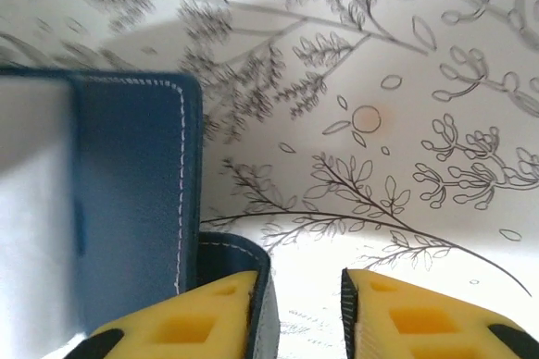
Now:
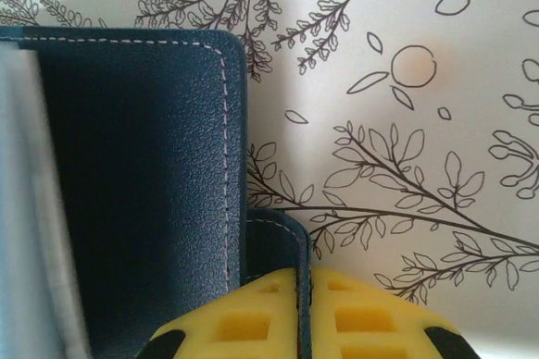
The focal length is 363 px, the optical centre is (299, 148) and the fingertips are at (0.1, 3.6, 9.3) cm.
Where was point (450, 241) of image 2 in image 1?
[388, 237]
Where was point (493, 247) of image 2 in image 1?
[415, 241]
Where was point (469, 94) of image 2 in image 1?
[400, 139]
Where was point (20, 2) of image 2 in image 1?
[83, 51]
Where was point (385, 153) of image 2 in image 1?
[346, 175]
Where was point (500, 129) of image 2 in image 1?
[419, 162]
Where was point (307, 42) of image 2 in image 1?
[297, 98]
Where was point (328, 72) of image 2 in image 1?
[310, 119]
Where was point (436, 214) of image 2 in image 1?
[379, 218]
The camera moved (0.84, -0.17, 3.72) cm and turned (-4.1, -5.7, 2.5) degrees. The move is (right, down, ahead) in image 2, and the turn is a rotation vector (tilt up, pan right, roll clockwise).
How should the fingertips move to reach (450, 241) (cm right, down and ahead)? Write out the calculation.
Same point in image 1: (388, 237)
Lens distortion: small
Without the rotation = (388, 237) rotated by (4.1, 5.7, -2.5) degrees = (429, 207)
Shift in y = 207 - 241 = -34 px
Pixels from centre = 207 - 148 = 59 px
Depth = (focal length * move down - pixels from centre * move ahead) / shift = (363 * (-0.17) - 59 * 3.72) / (-34) = (-61.71 - 219.48) / (-34) = -281.19 / (-34) = 8.3 cm
Right of the camera = (x - centre x) * depth / focal length = (450 - 299) * 8.3 / 363 = 3.5 cm
Down from the camera = (y - centre y) * depth / focal length = (241 - 148) * 8.3 / 363 = 2.1 cm
From the fingertips = (right, down, depth) - fingertips = (3.5, 2.1, 8.3) - (0.1, 3.6, 9.3) = (3.4, -1.5, -1.0) cm
Would closing now pinch that exact spot? maybe
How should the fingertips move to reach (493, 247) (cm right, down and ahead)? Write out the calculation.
Same point in image 1: (415, 241)
Lens distortion: small
Without the rotation = (415, 241) rotated by (4.1, 5.7, -2.5) degrees = (458, 211)
Shift in y = 211 - 247 = -36 px
Pixels from centre = 211 - 148 = 63 px
Depth = (focal length * move down - pixels from centre * move ahead) / shift = (363 * (-0.17) - 63 * 3.72) / (-36) = (-61.71 - 234.36) / (-36) = -296.07 / (-36) = 8.2 cm
Right of the camera = (x - centre x) * depth / focal length = (493 - 299) * 8.2 / 363 = 4.4 cm
Down from the camera = (y - centre y) * depth / focal length = (247 - 148) * 8.2 / 363 = 2.2 cm
From the fingertips = (right, down, depth) - fingertips = (4.4, 2.2, 8.2) - (0.1, 3.6, 9.3) = (4.3, -1.4, -1.1) cm
Would closing now pinch that exact spot? maybe
